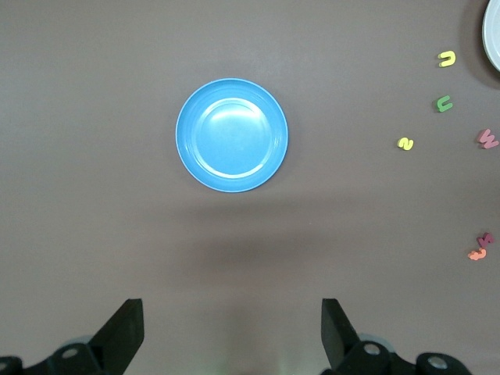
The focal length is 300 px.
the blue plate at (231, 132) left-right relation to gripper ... left
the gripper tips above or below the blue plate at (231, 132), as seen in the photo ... below
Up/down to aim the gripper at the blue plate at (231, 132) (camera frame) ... up
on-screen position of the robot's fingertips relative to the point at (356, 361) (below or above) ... above
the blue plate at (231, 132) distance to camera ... 21 in
